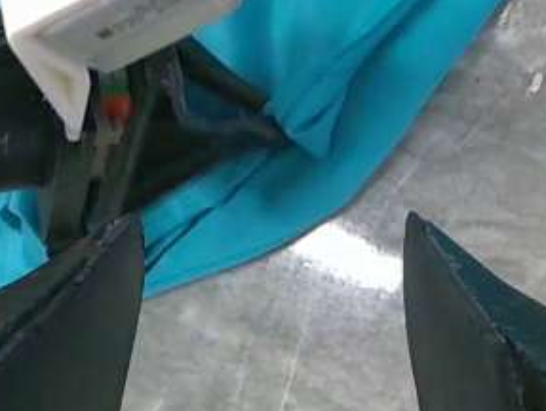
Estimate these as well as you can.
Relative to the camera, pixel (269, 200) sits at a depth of 317 millimeters.
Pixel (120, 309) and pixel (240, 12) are 198 millimeters apart.
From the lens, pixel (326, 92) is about 289 millimeters away.
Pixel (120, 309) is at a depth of 133 millimeters.
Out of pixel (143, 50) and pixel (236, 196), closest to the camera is pixel (143, 50).
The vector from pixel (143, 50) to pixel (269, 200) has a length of 159 millimeters.
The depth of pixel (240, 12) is 305 millimeters.
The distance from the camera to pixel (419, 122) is 291 millimeters.
